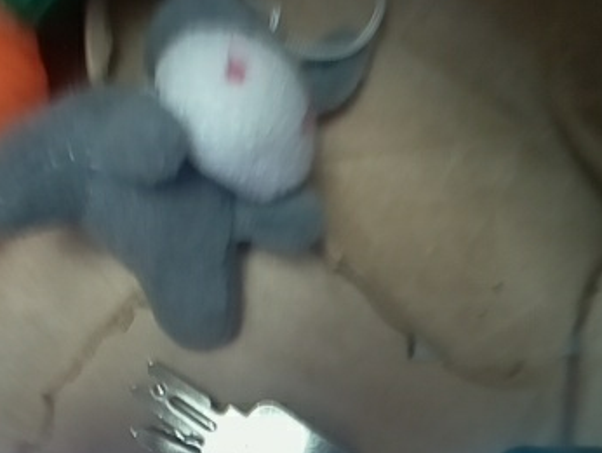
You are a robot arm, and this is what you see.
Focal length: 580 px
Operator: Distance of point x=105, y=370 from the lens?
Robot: Approximately 4.7 in
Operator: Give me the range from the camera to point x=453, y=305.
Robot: Approximately 5.3 in
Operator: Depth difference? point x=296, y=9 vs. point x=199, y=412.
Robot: Approximately 0.9 in
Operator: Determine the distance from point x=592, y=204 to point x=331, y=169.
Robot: Approximately 2.5 in
